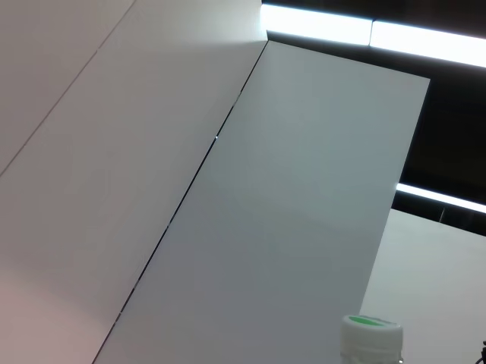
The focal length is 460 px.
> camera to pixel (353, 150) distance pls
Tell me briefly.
Maybe 100.4 centimeters.
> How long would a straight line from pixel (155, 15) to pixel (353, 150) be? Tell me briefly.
Around 50.8 centimeters.
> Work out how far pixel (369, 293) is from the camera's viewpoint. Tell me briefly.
Close to 292.8 centimeters.
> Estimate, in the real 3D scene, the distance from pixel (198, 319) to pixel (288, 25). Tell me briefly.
Straight line: 304.2 centimeters.
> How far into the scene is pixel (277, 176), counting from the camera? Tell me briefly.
Estimated at 98.3 centimeters.
